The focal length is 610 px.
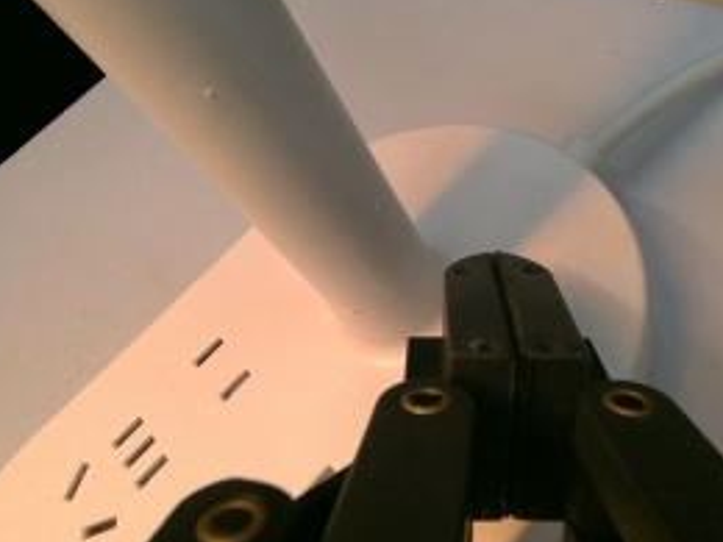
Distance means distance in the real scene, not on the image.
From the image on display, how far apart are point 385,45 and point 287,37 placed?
166 mm

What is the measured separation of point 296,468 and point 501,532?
0.050 metres

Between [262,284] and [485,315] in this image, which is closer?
[485,315]

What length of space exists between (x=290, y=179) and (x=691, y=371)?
0.321ft

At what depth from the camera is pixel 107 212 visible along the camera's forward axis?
0.245m

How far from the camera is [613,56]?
18.3 centimetres

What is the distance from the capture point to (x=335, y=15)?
25.5cm

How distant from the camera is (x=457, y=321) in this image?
8.1cm

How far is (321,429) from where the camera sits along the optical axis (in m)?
0.123

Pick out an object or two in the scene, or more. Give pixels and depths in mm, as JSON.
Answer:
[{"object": "stem", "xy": [229, 93], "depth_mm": 74}]

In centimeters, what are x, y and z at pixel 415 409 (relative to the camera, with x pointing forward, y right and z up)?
(6.8, 0.6, -1.6)

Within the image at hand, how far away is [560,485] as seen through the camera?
0.248 feet

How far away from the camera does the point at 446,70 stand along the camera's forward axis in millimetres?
210

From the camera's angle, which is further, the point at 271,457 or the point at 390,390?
the point at 271,457

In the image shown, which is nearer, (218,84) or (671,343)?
(218,84)

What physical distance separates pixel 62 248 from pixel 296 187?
0.613 feet

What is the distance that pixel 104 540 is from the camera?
13.1cm

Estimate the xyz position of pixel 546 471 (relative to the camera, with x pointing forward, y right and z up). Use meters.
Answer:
(0.075, 0.024, -0.026)
